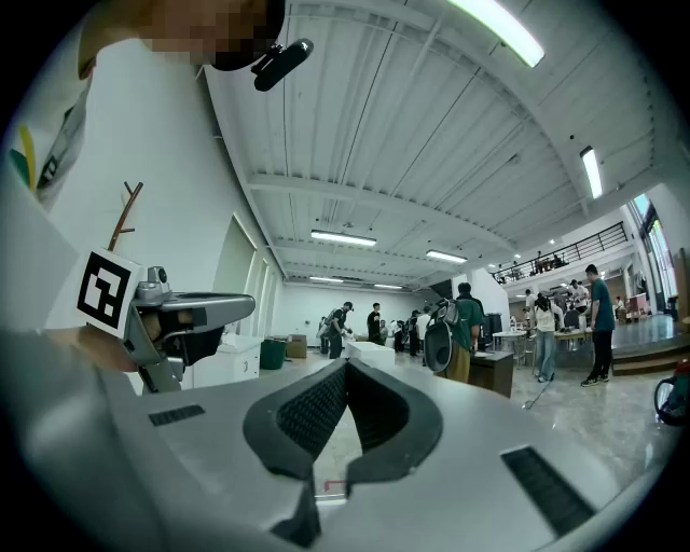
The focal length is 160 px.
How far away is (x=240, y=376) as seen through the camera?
142.2 cm

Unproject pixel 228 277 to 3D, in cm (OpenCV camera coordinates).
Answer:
(-182.8, 4.2, 219.8)

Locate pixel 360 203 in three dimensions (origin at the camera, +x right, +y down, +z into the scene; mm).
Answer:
(194, -984, 2125)

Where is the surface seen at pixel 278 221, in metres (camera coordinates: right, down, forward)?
(-1.313, -1.035, 2.946)

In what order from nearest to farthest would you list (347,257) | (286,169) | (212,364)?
1. (212,364)
2. (286,169)
3. (347,257)

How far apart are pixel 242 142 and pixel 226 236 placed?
51.28 inches

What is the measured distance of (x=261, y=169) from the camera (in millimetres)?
1772

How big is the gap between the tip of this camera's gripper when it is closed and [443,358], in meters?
1.690

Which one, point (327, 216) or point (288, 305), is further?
point (288, 305)

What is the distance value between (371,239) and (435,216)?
1.136 meters

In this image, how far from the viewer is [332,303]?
5383 millimetres

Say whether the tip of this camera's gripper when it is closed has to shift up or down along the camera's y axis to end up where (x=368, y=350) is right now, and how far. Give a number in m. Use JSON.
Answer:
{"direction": "down", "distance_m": 1.513}

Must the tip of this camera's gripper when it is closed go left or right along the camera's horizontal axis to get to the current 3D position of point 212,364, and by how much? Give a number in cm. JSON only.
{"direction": "left", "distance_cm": 130.3}

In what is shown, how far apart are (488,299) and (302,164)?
6.359 meters

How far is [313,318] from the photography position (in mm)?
5162

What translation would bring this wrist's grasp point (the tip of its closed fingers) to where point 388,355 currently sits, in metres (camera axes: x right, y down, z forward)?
(0.905, 1.662, 3.110)

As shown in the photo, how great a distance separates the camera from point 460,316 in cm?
140.3

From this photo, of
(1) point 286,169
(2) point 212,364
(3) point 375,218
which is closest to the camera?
(2) point 212,364

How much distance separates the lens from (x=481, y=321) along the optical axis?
4.445ft

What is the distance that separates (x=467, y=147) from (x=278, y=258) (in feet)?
14.990

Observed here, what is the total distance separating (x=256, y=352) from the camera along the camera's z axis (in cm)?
200.4

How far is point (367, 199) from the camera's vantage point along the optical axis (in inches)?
81.37

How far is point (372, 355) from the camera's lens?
3.150m

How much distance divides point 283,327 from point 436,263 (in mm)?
5088

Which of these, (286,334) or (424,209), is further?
(286,334)

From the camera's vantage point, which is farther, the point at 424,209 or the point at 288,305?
the point at 288,305

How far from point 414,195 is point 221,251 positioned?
2.861 m
